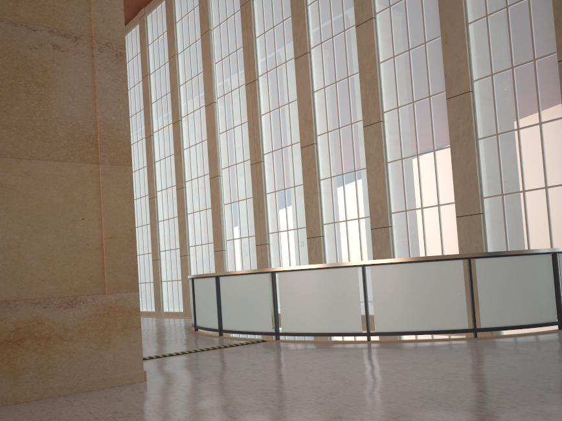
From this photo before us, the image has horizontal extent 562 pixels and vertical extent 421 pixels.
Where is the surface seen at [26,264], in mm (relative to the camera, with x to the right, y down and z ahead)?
(-3707, 780, 8198)

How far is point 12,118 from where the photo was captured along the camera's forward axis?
8385mm

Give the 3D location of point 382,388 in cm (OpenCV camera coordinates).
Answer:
(133, 232, 738)

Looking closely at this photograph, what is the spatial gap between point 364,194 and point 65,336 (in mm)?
13286

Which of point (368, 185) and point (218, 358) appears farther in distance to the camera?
point (368, 185)

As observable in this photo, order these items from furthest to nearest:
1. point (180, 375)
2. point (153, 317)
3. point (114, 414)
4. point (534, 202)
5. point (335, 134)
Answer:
point (153, 317) > point (335, 134) > point (534, 202) > point (180, 375) > point (114, 414)

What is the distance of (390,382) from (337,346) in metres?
4.25

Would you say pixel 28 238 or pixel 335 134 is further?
pixel 335 134

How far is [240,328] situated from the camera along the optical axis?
1463 centimetres

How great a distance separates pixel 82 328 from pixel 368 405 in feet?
14.9

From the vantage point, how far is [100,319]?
874cm

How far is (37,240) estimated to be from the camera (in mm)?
8352

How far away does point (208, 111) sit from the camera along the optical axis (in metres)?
27.6

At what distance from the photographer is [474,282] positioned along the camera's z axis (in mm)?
16354

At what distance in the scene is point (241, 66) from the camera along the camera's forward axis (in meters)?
25.8

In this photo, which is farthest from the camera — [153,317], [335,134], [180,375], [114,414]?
[153,317]

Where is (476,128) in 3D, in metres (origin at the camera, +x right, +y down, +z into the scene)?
(5.55, -2.32, 16.62)

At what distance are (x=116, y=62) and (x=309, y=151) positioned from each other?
1300cm

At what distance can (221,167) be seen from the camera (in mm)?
26997

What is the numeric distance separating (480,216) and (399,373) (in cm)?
907

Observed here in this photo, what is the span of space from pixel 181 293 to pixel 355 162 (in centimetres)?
1368

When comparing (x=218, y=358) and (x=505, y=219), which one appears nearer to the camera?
(x=218, y=358)

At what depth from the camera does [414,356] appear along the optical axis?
9978mm
